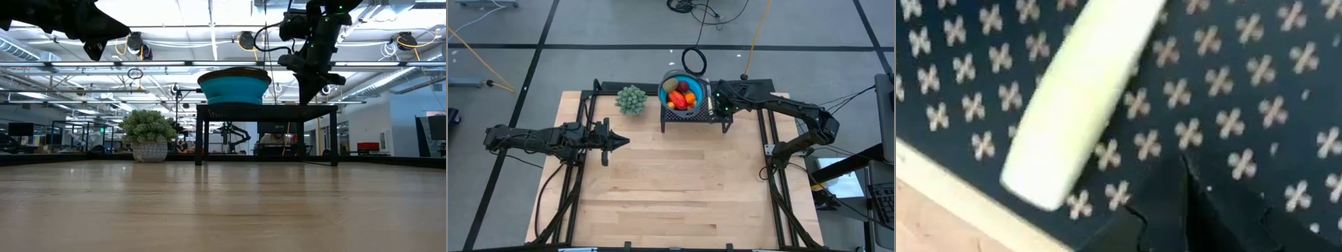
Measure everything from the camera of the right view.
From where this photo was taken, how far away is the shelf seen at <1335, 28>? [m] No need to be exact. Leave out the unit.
0.11

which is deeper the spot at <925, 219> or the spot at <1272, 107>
spot at <925, 219>

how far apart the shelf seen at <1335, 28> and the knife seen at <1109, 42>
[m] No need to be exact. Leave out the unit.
0.06

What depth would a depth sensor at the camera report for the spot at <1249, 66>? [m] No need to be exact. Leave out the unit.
0.11

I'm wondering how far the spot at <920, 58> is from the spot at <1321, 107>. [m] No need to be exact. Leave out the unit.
0.11

